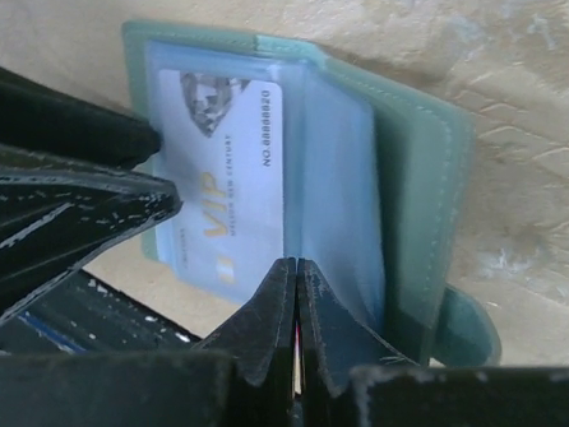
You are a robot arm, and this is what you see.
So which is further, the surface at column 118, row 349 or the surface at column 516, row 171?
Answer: The surface at column 118, row 349 sits farther back.
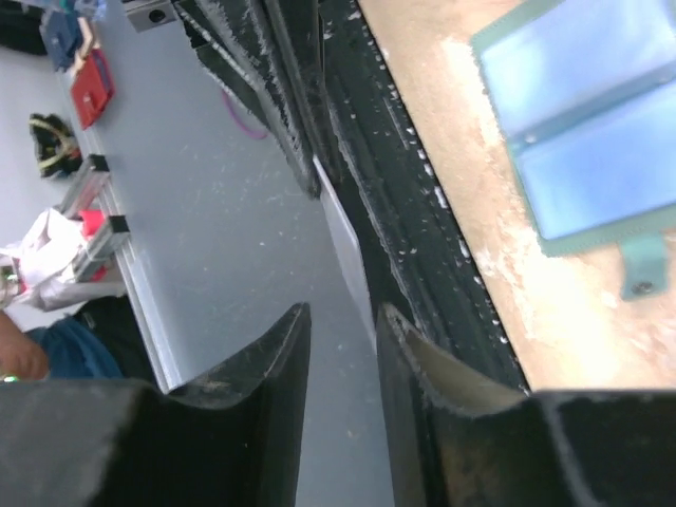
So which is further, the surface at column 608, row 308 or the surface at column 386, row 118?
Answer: The surface at column 386, row 118 sits farther back.
